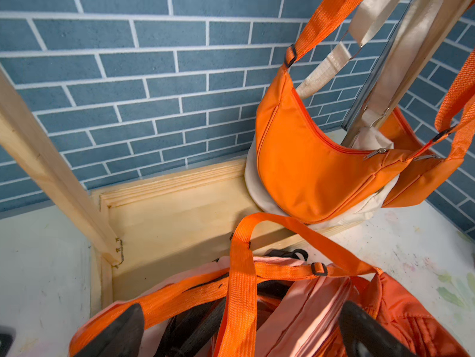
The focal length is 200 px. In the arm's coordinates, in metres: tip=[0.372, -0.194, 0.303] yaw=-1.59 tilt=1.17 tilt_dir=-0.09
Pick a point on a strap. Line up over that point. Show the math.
Strap: pixel (237, 332)
Spot straight below the gripper: (221, 339)
Offset right in the image ≈ 0.016 m
Offset up in the image ≈ 0.005 m
Image right, in the arm's axes = (cos(yaw), sin(yaw)) = (cos(-1.59), sin(-1.59)) = (-0.019, -1.000)
Image up, in the arm's axes = (-sin(yaw), cos(yaw)) = (1.000, -0.019)
Move = offset right * image right + offset up * image up = 0.016 * (-0.019, -1.000) + 0.005 * (1.000, -0.019) = (0.005, -0.016) m
Target = tip + move = (0.372, -0.194) + (0.005, -0.016) = (0.377, -0.210) m
Length of the move = sqrt(0.005^2 + (-0.016)^2) = 0.017 m
Lined up before the move (within 0.02 m)? 0.017 < 0.02, so yes
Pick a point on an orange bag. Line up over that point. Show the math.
Orange bag: pixel (381, 296)
Spot straight below the gripper: (221, 339)
Offset right in the image ≈ 0.182 m
Offset up in the image ≈ 0.038 m
Image right, in the arm's axes = (cos(yaw), sin(yaw)) = (cos(-1.59), sin(-1.59)) = (-0.019, -1.000)
Image up, in the arm's axes = (-sin(yaw), cos(yaw)) = (1.000, -0.019)
Move = offset right * image right + offset up * image up = 0.182 * (-0.019, -1.000) + 0.038 * (1.000, -0.019) = (0.035, -0.183) m
Target = tip + move = (0.372, -0.194) + (0.035, -0.183) = (0.407, -0.377) m
Length of the move = sqrt(0.035^2 + (-0.183)^2) = 0.186 m
Lined up before the move (within 0.02 m)? 0.186 >= 0.02, so no
